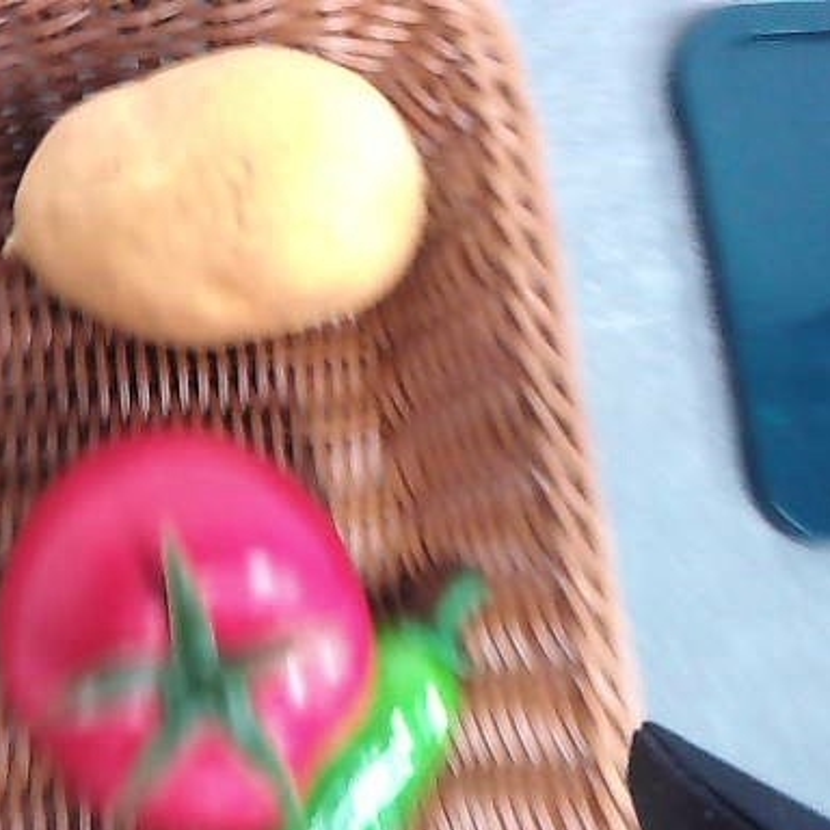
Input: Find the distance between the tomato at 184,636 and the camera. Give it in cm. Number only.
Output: 18.0
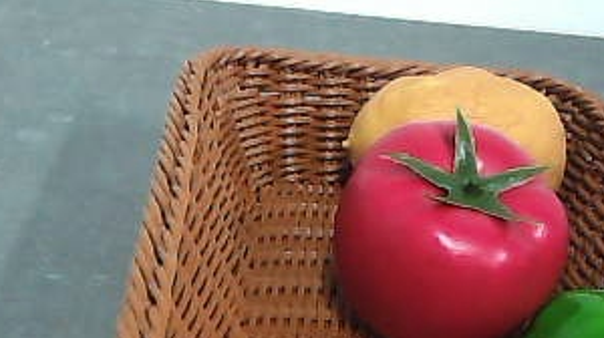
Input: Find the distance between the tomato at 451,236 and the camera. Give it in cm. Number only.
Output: 29.3
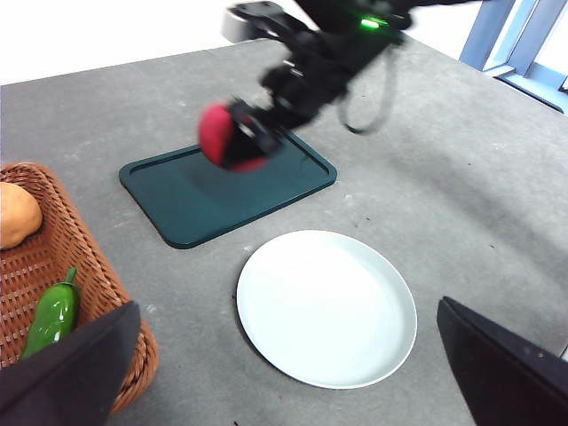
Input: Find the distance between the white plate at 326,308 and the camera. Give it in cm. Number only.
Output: 42.9
